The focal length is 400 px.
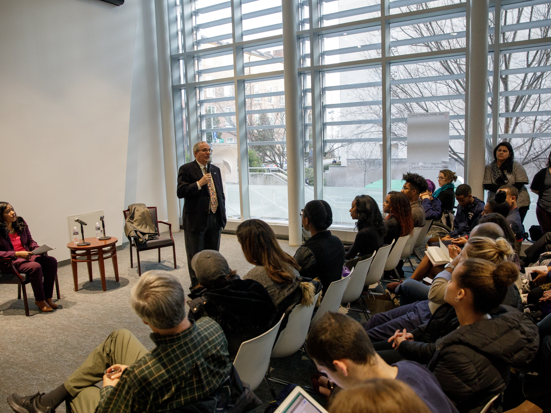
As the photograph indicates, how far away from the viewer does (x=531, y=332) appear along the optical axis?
174 centimetres

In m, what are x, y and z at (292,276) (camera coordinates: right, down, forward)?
(0.10, 0.42, 2.42)

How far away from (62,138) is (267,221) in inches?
148

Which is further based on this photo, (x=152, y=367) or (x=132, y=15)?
(x=132, y=15)

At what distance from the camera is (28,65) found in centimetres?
558

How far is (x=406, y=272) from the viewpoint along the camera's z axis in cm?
522

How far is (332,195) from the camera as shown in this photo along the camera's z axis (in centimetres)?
710

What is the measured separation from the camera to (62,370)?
3133mm

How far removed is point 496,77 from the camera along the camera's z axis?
5537 mm

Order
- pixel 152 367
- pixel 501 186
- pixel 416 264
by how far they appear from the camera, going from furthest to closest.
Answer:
pixel 416 264 → pixel 501 186 → pixel 152 367

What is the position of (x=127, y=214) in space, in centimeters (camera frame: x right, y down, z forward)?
(-236, 13, 646)

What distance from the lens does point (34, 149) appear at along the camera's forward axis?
5674 millimetres

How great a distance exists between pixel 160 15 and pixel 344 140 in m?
4.22

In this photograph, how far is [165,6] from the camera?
297 inches

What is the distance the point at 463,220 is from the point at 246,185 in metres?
4.18

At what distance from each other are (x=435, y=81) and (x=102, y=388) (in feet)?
19.6

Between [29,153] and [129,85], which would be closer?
[29,153]

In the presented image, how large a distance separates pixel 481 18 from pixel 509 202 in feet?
8.59

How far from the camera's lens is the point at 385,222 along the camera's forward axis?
14.2 ft

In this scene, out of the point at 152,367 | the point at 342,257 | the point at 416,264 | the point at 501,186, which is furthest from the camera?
the point at 416,264

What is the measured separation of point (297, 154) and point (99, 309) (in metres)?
3.79

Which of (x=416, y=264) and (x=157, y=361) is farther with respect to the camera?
(x=416, y=264)

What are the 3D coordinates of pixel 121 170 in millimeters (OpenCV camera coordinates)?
(-2641, -614, 6939)
